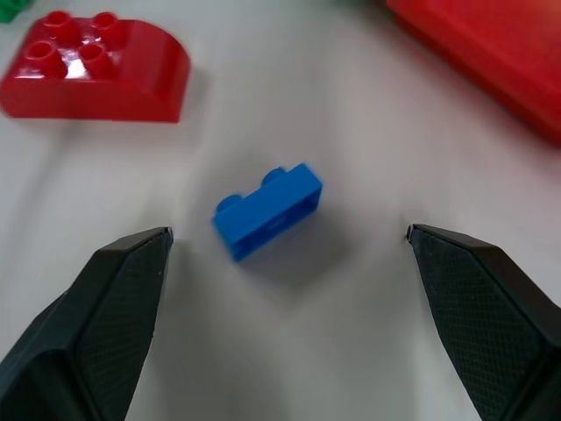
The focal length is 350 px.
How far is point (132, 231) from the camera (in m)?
0.104
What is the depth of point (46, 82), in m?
0.106
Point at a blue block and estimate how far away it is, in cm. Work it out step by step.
Position in the image: (267, 210)
Edge pixels: (220, 238), (315, 174)
Size in pixels = sqrt((315 - 220)^2 + (238 - 174)^2) = 115 px
Actual size: about 3.1 cm
Depth = focal length * actual size / size in pixels = 350 * 3.1 / 115 = 9.4 cm
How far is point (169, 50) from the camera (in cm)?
11.9
